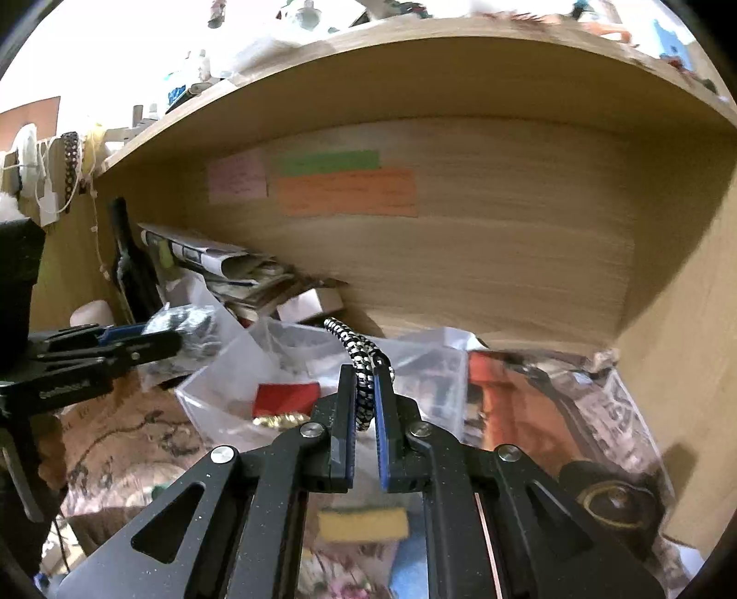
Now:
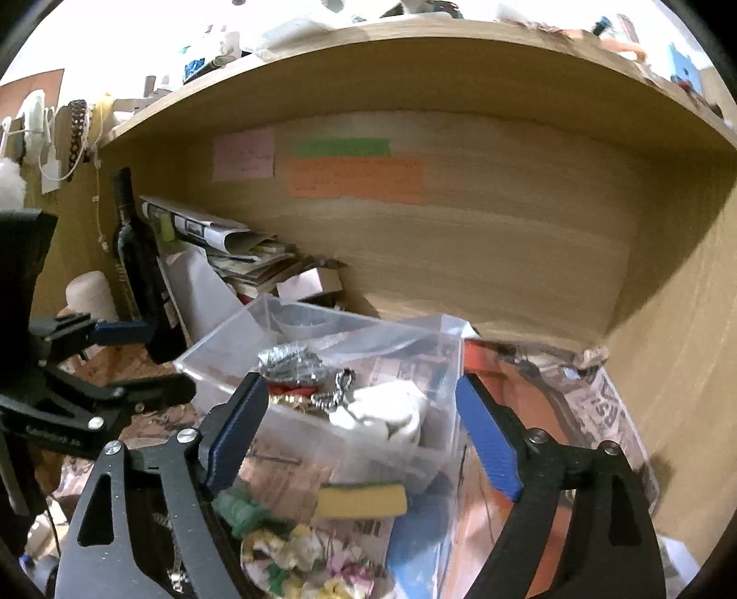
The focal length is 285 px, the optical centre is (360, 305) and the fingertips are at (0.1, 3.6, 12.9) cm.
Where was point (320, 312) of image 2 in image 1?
[319, 332]
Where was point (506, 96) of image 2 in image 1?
[487, 94]
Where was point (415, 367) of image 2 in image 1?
[420, 383]
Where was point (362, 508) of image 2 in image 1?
[363, 532]
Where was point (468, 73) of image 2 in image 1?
[444, 75]
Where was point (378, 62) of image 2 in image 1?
[350, 74]
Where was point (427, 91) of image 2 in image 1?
[407, 98]
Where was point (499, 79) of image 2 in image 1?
[476, 77]
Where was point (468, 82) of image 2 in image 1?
[446, 84]
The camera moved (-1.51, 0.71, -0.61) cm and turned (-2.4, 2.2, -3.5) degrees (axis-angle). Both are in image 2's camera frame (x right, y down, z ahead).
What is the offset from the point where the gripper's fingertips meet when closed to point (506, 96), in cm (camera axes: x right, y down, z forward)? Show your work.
In image 1: (487, 94)
Lens distortion: too large to triangulate
Depth by eye ≈ 18.2 cm
Right of the camera ≈ 13.3 cm
Down from the camera ≈ -19.1 cm
From the fingertips = (right, down, depth) - fingertips = (13.3, -19.1, 18.2) - (0.1, 3.6, 12.9) = (13.2, -22.7, 5.3) cm
If I closed now, would that point be between the fingertips? no
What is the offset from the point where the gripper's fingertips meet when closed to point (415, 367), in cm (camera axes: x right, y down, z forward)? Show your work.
In image 1: (420, 383)
Lens distortion: small
Without the rotation = (420, 383) rotated by (2.4, -2.2, 3.5) degrees = (404, 373)
Shift in x = 404 - 415 = -11 px
Pixels from centre = 404 - 360 = 44 px
Depth = (focal length * move right - pixels from centre * move ahead) / shift = (285 * (-1.51) - 44 * (-0.61)) / (-11) = (-430.35 - (-26.84)) / (-11) = -403.51 / (-11) = 36.7 cm
Right of the camera ≈ 7.3 cm
Down from the camera ≈ 8.2 cm
From the fingertips = (right, down, depth) - fingertips = (7.3, 8.2, 36.7) - (0.1, 3.6, 12.9) = (7.2, 4.6, 23.8) cm
If I closed now, would that point be between the fingertips? no
